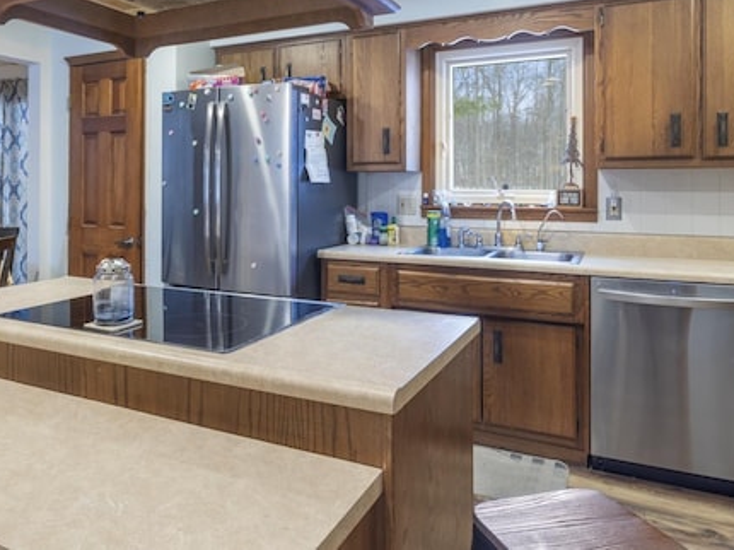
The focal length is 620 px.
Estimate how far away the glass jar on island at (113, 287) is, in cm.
152.2
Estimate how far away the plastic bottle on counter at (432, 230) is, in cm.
340.0
